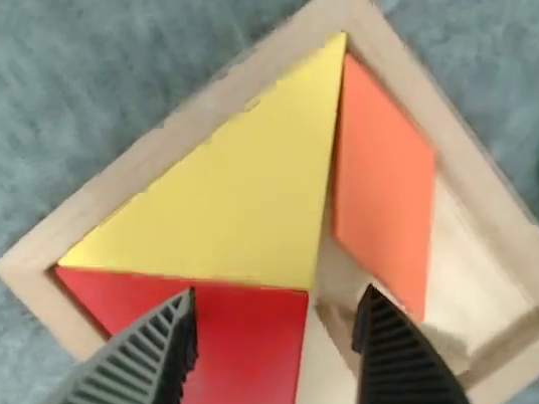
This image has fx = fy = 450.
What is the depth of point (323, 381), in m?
0.137
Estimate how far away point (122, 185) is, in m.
0.119
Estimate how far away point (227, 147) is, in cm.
11.8
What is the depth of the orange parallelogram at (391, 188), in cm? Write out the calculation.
Actual size: about 2.7 cm
Edge pixels: (333, 184), (432, 191)
Apparent size = sqrt((432 - 333)^2 + (191 - 184)^2) = 99 px
Distance from the camera = focal length * actual size / apparent size = 450 * 2.7 / 99 = 12.3 cm
